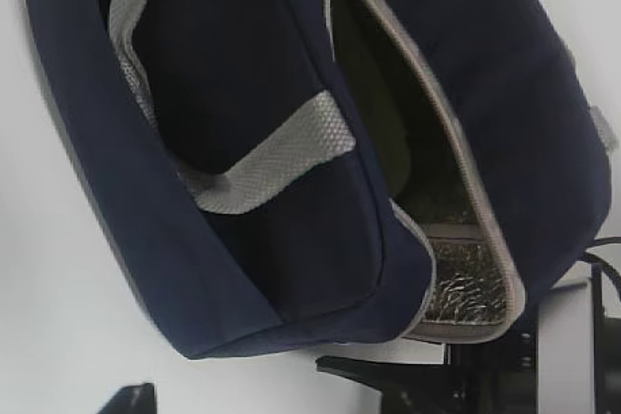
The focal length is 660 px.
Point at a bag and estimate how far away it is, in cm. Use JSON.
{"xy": [259, 211], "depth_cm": 26.3}
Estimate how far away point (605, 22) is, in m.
0.48
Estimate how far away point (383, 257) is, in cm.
22.4
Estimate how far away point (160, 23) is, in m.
0.27
